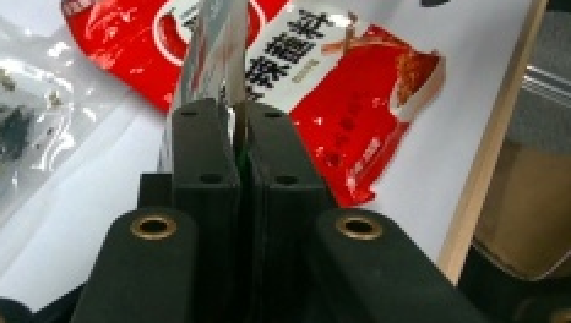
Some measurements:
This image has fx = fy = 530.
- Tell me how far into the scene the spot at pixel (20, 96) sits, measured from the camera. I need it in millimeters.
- About 282 millimeters from the camera.
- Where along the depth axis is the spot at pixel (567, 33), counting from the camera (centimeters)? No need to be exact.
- That's 152 centimeters.
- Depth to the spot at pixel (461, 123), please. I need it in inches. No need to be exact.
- The depth is 14 inches.
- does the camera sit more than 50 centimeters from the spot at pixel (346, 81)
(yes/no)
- No
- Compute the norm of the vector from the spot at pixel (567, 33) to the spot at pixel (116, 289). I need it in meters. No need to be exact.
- 1.66 meters
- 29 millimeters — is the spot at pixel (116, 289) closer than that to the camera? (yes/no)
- No
